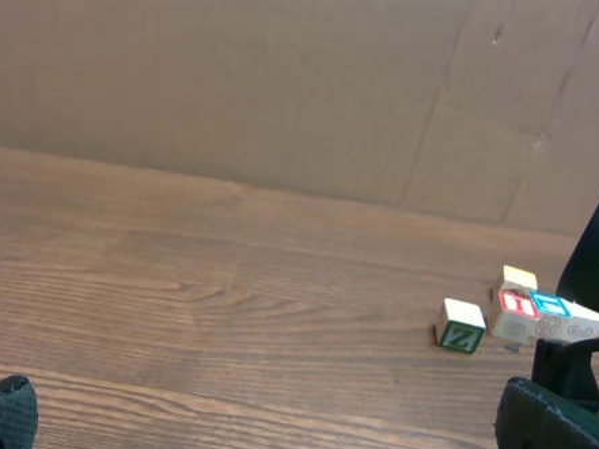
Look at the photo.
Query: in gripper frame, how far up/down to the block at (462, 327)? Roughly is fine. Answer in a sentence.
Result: You'd move 15 cm down.
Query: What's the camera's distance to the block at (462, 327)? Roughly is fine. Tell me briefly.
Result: 36 cm, roughly.
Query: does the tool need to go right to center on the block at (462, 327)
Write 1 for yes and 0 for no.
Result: 1
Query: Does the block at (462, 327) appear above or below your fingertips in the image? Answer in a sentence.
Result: The block at (462, 327) appears above the fingertips in the image.
